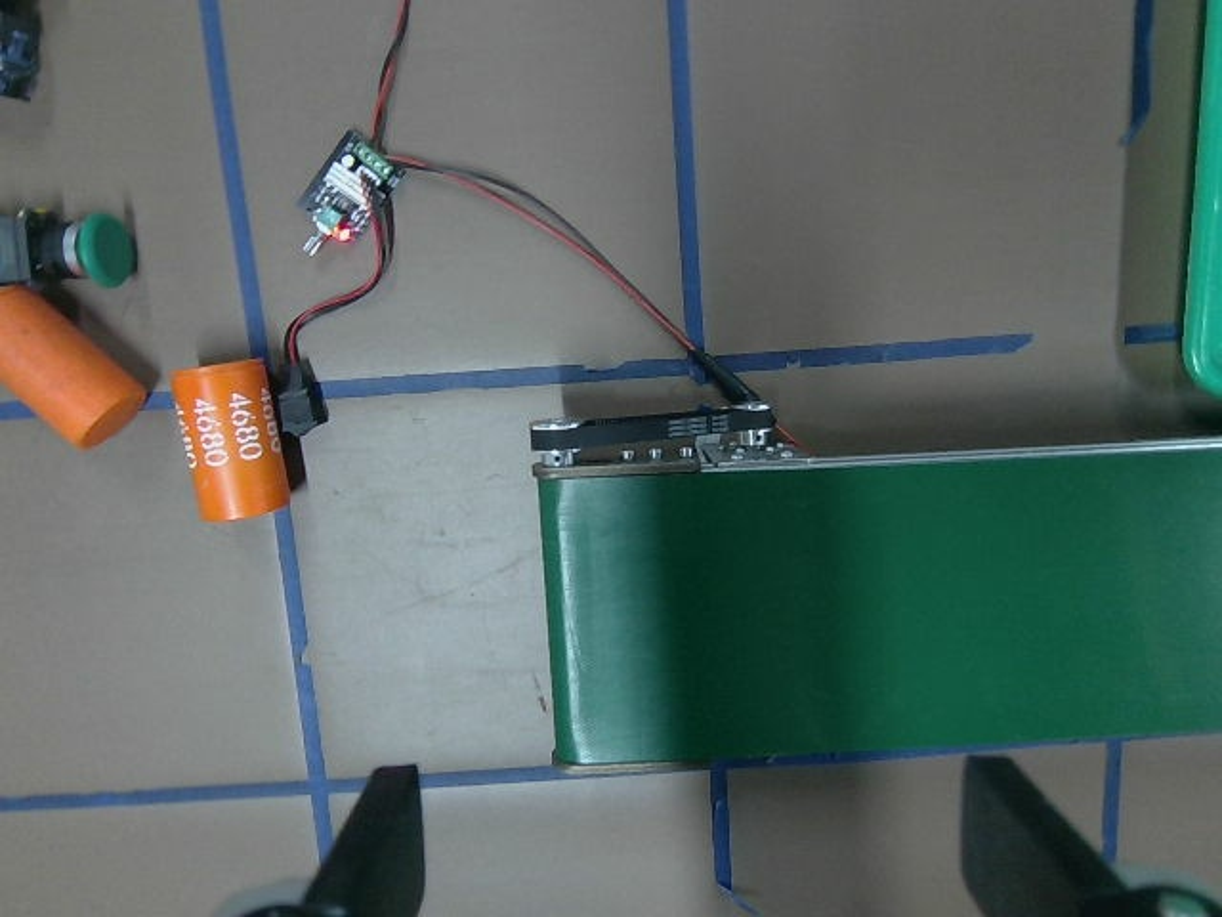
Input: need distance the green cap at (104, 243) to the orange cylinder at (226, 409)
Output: Estimated: 10.7 cm.
